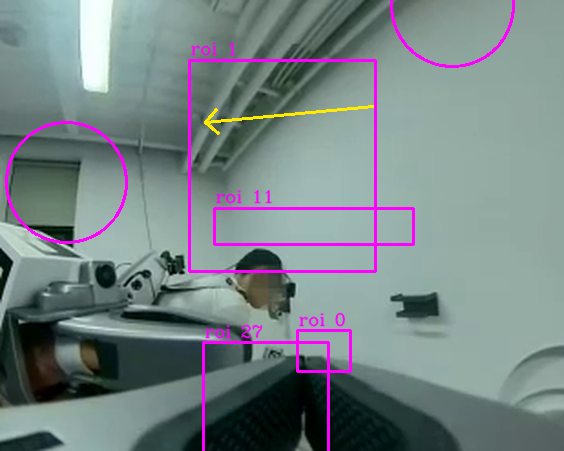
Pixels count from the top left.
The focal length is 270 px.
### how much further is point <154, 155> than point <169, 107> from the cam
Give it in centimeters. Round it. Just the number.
56

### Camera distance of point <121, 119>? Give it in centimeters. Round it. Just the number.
259

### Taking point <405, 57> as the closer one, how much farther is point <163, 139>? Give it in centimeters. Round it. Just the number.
185

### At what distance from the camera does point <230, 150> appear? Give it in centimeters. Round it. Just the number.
319

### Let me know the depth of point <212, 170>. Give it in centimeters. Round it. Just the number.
327

